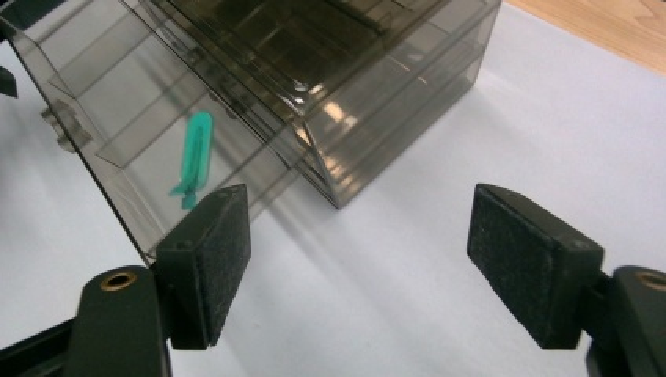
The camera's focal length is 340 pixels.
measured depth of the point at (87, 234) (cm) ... 25
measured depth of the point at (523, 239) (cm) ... 8
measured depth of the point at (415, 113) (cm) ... 20
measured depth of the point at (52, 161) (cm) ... 28
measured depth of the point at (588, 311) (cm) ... 7
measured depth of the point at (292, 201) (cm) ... 23
